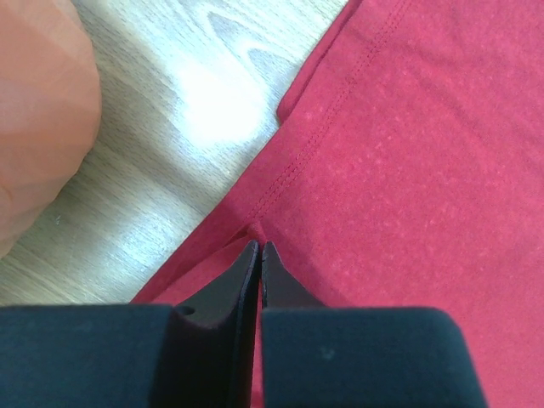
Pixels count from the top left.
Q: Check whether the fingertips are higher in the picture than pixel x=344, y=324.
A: Yes.
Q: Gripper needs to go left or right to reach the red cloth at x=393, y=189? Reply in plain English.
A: To center on the red cloth at x=393, y=189, the arm must translate right.
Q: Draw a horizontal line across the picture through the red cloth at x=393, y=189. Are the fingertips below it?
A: Yes.
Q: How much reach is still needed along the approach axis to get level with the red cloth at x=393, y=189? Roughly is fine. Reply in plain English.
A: The remaining forward travel before the fingers are even with the red cloth at x=393, y=189 is 6 cm.
